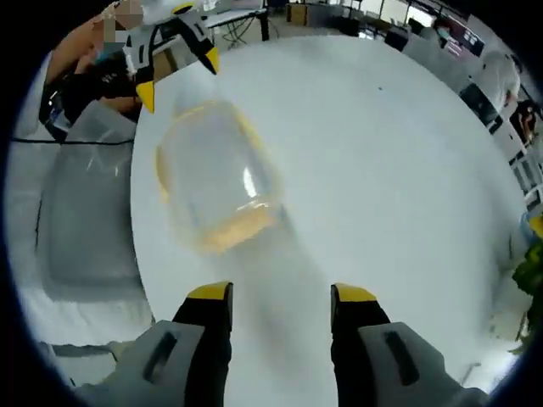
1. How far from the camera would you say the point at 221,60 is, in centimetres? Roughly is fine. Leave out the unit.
41
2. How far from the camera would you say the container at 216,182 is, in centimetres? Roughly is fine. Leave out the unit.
24
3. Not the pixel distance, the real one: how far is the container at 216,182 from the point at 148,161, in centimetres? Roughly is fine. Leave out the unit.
17
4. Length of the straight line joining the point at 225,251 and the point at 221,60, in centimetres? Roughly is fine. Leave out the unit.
58
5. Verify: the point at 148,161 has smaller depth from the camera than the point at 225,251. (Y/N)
N
